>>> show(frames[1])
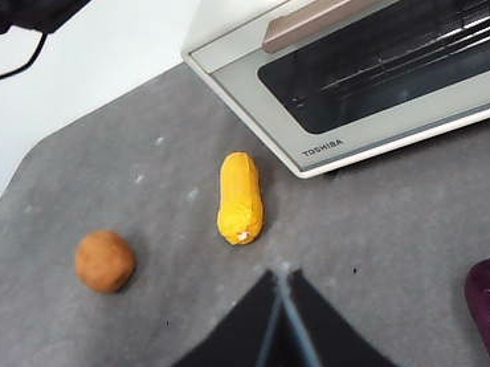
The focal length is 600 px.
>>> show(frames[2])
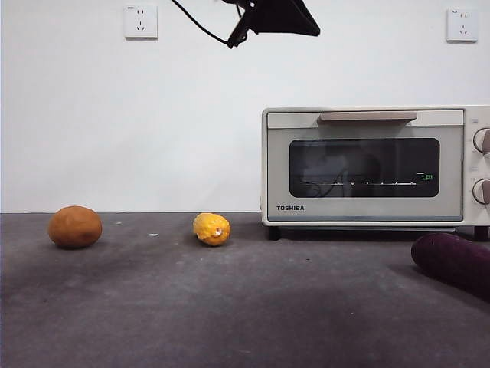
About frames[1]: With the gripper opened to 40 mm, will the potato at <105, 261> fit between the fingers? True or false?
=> False
